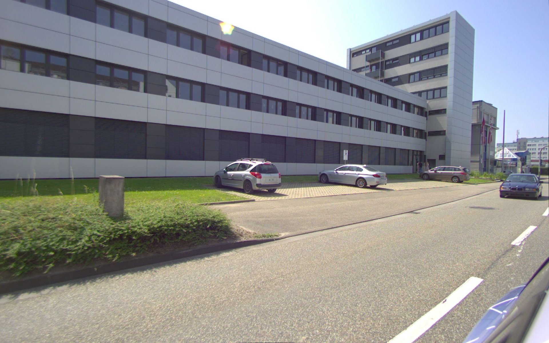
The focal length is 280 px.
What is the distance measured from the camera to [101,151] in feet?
53.6

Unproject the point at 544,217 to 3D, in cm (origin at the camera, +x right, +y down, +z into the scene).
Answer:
(863, 150, 896)

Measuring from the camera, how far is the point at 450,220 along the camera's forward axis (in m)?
8.41

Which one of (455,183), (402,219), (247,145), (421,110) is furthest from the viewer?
(421,110)

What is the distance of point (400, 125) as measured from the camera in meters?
38.3

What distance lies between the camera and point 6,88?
1357 centimetres

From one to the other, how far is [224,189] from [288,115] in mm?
12859

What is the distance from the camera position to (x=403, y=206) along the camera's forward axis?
11207 mm

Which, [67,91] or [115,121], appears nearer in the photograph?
[67,91]

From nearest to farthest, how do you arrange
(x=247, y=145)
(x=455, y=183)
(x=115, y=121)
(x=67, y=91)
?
(x=67, y=91)
(x=115, y=121)
(x=247, y=145)
(x=455, y=183)

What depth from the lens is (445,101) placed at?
44091 mm

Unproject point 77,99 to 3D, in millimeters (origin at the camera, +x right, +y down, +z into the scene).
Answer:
(-10451, -3576, 15381)

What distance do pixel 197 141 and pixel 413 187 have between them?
15443mm

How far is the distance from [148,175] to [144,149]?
1.58 m

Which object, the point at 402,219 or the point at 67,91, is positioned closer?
the point at 402,219

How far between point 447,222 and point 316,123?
20.2 m

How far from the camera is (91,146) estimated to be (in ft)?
52.5

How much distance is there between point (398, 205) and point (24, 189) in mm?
14566

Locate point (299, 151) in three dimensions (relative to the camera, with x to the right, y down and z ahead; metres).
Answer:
(2.71, -1.53, 26.53)

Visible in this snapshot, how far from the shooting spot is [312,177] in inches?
895

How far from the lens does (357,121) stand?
1517 inches

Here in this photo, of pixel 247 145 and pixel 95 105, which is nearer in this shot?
pixel 95 105

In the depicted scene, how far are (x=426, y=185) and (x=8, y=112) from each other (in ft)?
87.2
